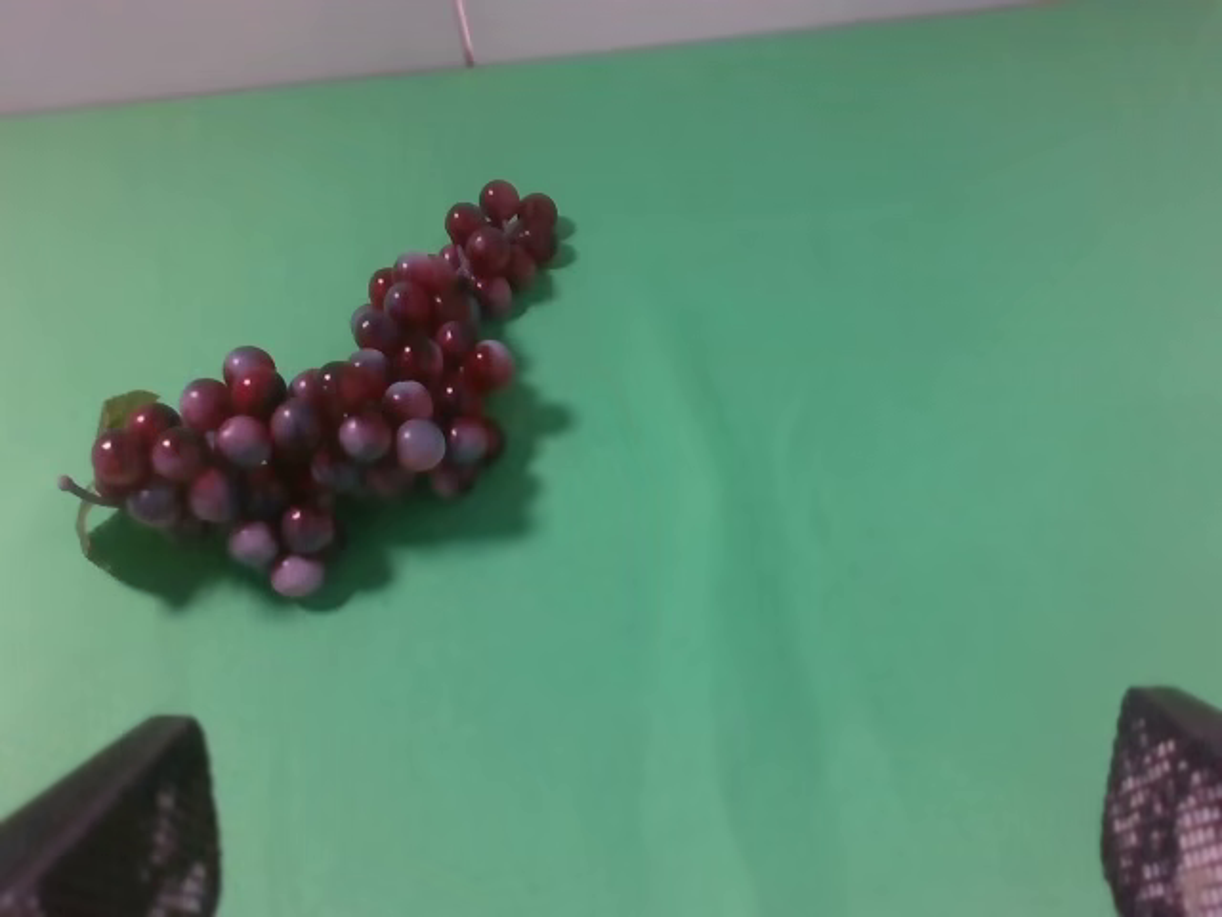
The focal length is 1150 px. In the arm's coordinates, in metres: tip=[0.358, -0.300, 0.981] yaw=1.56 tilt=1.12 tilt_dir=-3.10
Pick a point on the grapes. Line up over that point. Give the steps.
Grapes: at (354, 411)
Where the gripper would land: below the image
Error right in the image ≈ -0.111 m
Error up in the image ≈ 0.231 m
Image right, in the arm's axes = (cos(yaw), sin(yaw)) = (cos(1.56), sin(1.56)) = (0.011, 1.000)
Image up, in the arm's axes = (-sin(yaw), cos(yaw)) = (-1.000, 0.011)
Move = error right * image right + error up * image up = -0.111 * (0.011, 1.000) + 0.231 * (-1.000, 0.011) = (-0.232, -0.108) m
Goal = tip + move = (0.358, -0.300) + (-0.232, -0.108) = (0.126, -0.408) m
Length of the move = sqrt((-0.232)^2 + (-0.108)^2) = 0.256 m
Lined up before the move (within 0.02 m)? 0.256 >= 0.02, so no
